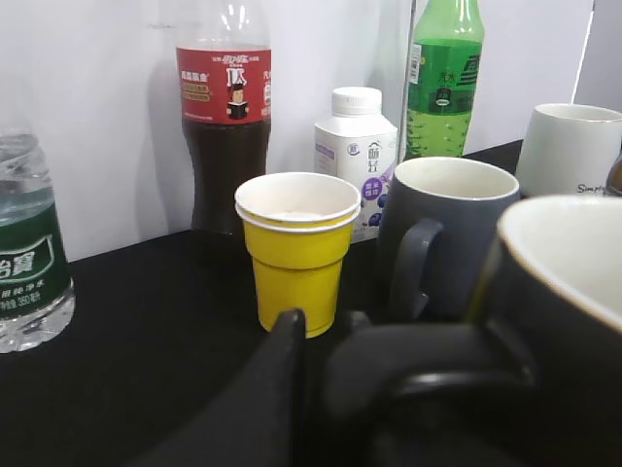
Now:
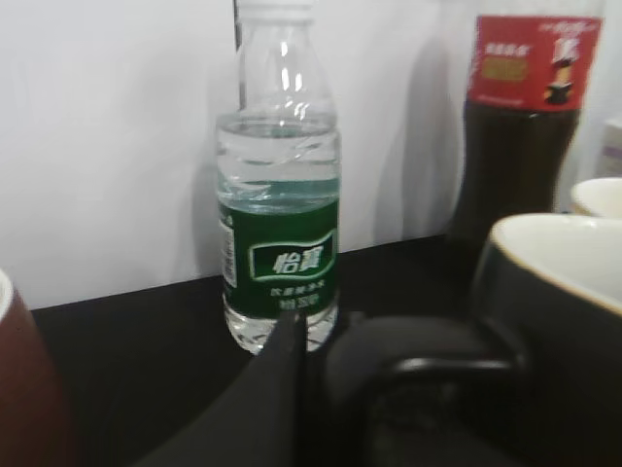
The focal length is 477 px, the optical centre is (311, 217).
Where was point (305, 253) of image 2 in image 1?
[16, 259]
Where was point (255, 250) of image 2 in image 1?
out of view
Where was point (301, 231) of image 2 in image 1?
[11, 240]
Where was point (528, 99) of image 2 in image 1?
[215, 116]
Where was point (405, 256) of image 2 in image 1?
[165, 247]
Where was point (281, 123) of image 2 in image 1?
out of view
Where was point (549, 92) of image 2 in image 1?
[229, 110]
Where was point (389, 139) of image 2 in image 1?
[136, 147]
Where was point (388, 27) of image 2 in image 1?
[113, 52]
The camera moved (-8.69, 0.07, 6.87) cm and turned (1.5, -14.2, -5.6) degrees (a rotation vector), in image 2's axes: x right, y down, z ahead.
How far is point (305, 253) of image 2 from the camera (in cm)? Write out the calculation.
Same point in image 1: (16, 259)
Lens distortion: small
Without the rotation = (16, 259) rotated by (-1.5, 14.2, 5.6) degrees = (157, 246)
Disparity in x = 157 - 305 = -148 px
Pixels from centre = 157 - 311 = -154 px
Depth = (focal length · move right - pixels from centre · move ahead) / disparity = (477 · (-8.69) - (-154) · 6.87) / (-148) = (-4145.13 - (-1057.98)) / (-148) = -3087.15 / (-148) = 20.9 cm
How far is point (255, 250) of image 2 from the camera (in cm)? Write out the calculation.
Same point in image 1: out of view, so can't triangulate
Depth ≈ 21.1 cm
